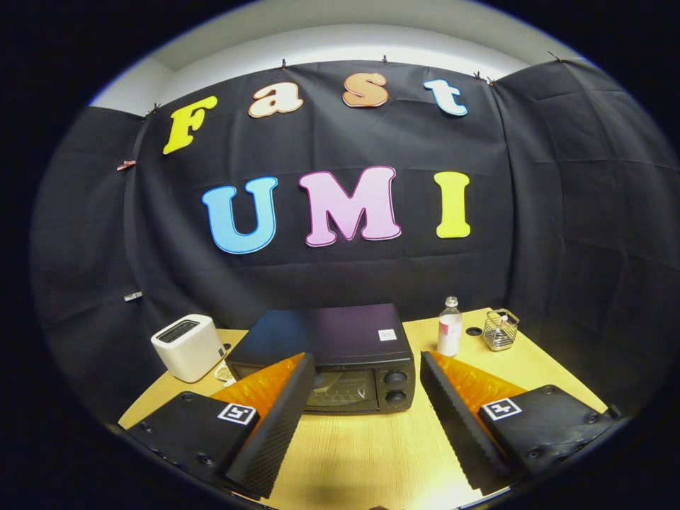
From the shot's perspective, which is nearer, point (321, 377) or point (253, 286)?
point (321, 377)

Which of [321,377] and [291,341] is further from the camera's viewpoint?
[291,341]

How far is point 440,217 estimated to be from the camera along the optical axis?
868mm

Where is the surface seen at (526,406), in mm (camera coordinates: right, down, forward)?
(67, 65, 44)

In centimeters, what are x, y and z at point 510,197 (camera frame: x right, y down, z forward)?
(80.7, -33.5, 86.6)

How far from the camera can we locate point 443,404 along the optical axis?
0.08 meters

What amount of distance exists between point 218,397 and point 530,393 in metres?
0.14

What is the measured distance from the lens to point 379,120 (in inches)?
31.00

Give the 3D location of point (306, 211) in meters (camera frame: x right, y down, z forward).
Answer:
(-0.127, -0.185, 0.843)

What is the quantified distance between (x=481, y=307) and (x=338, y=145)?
1048 mm

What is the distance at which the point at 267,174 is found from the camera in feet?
2.65

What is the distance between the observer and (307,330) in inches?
17.41

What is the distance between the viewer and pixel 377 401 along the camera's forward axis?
1.103 ft

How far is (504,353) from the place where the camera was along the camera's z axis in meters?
0.46

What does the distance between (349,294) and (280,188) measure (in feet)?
1.78

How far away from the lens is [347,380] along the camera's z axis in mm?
323

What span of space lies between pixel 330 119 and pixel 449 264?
0.85 metres

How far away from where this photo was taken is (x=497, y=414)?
0.155ft

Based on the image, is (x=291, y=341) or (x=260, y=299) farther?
(x=260, y=299)

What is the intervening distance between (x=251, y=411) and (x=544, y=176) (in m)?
1.26

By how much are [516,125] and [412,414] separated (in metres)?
1.40

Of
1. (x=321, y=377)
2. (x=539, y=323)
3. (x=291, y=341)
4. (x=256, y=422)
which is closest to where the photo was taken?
(x=256, y=422)

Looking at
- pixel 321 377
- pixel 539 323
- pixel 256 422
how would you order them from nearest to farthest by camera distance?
pixel 256 422, pixel 321 377, pixel 539 323
